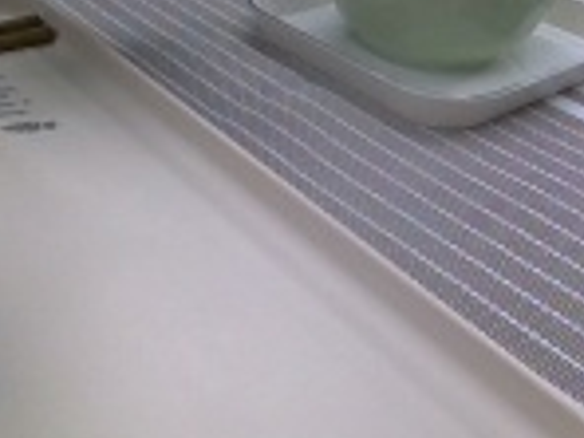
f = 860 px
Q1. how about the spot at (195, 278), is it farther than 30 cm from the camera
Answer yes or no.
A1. no

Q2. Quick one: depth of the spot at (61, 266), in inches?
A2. 10.3 in

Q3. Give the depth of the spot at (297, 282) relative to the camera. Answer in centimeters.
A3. 25.8 cm

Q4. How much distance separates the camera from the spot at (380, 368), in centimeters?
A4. 23.0 cm

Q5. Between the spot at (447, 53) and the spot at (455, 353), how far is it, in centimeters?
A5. 17.5 cm

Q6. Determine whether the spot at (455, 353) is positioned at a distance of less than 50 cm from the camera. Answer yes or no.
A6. yes

